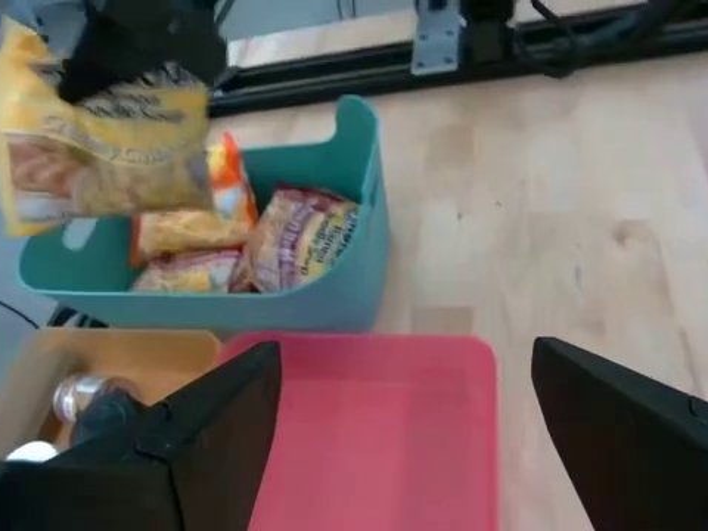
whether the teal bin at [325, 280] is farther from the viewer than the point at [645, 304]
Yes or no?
no
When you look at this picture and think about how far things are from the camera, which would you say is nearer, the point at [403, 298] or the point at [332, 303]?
point at [332, 303]
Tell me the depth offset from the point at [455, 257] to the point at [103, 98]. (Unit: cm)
-12.9
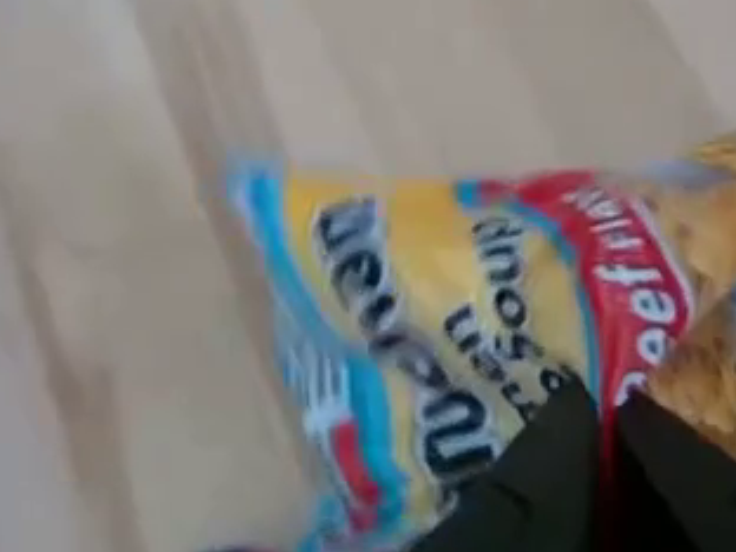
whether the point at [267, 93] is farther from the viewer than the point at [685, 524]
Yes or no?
yes
